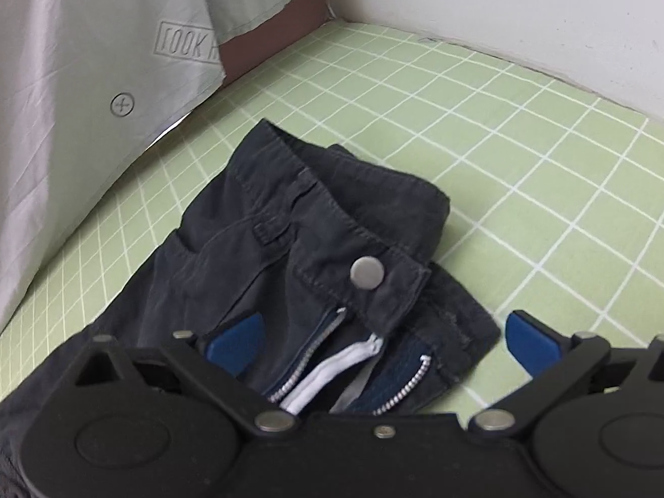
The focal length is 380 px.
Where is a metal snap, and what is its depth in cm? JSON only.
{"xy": [367, 273], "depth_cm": 18.4}
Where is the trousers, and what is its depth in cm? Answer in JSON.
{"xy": [329, 234], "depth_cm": 18.8}
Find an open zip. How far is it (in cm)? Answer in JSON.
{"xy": [329, 365], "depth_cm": 15.9}
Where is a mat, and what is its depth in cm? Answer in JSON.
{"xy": [581, 173], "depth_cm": 23.1}
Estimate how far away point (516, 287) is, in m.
0.198
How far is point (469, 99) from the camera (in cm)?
30.8
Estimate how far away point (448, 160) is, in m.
0.269
